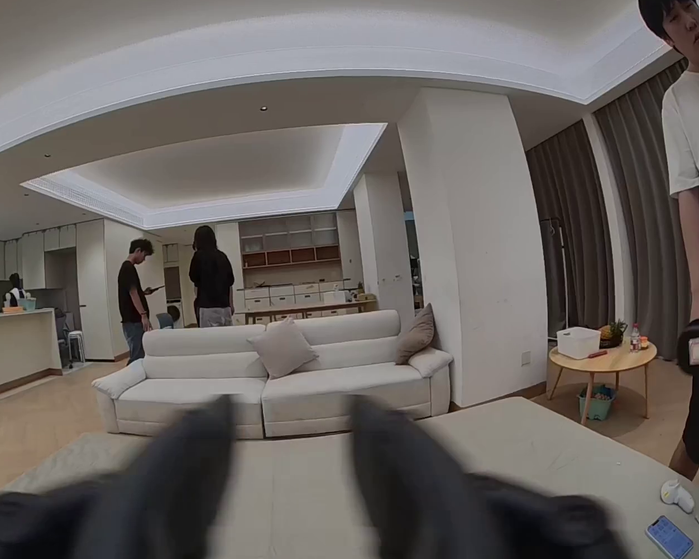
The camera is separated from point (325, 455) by 102.6 centimeters.
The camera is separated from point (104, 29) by 108.2 centimeters.
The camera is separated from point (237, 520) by 65.1 centimeters.
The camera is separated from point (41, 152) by 161.0 centimeters.
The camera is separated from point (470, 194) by 206.9 centimeters.
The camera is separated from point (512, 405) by 121.3 centimeters.
